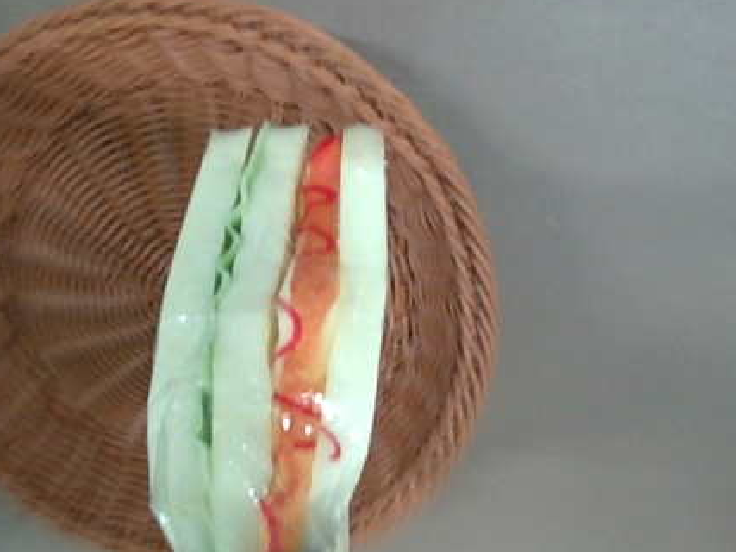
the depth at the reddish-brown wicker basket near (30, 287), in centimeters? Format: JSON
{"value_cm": 34.8}
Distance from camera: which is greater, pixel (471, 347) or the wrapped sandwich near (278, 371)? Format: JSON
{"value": "pixel (471, 347)"}
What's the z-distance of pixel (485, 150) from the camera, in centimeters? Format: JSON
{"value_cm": 33.1}
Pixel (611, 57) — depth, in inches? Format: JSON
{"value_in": 12.4}
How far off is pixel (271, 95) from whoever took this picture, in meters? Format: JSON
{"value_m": 0.304}
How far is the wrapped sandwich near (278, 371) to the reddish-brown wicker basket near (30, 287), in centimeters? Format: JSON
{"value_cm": 26.9}
